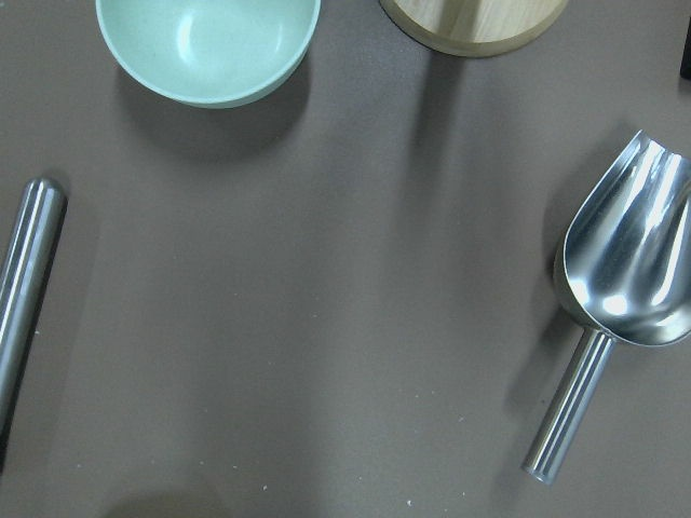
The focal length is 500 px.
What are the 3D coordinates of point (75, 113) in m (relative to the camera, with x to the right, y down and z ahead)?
(-0.190, -0.101, 0.349)

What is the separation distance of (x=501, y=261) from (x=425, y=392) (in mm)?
103

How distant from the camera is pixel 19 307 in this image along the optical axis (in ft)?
1.064

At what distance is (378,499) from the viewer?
33.4cm

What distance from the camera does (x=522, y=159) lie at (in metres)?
0.346

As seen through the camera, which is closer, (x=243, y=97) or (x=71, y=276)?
(x=243, y=97)

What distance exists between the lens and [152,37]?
329 millimetres

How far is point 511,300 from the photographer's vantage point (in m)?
0.341

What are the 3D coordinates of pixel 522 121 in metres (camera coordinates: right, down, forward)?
(0.122, -0.095, 0.348)

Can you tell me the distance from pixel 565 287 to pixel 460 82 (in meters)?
0.158

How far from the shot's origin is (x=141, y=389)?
13.32 inches

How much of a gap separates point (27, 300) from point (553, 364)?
0.352 metres

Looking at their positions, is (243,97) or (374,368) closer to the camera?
(243,97)

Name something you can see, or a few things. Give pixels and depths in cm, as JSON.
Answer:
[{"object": "metal scoop", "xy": [626, 280], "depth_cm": 31.6}]

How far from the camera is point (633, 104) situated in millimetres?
348

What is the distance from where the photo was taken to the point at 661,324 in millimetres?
304

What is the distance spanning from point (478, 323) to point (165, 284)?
216 mm
